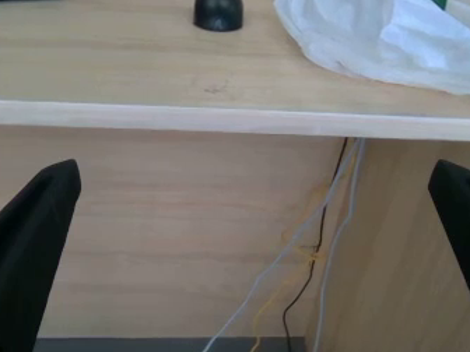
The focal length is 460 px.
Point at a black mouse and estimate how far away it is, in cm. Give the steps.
Pixel: (217, 2)
Edges: (195, 9), (242, 9)
Apparent size = 242 - 195 = 47 px
Actual size: about 4.8 cm
Depth = focal length * actual size / apparent size = 460 * 4.8 / 47 = 47.0 cm
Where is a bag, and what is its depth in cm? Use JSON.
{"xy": [435, 46], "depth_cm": 30.2}
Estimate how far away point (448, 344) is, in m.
0.608
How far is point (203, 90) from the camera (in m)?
0.342
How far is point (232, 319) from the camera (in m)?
1.203
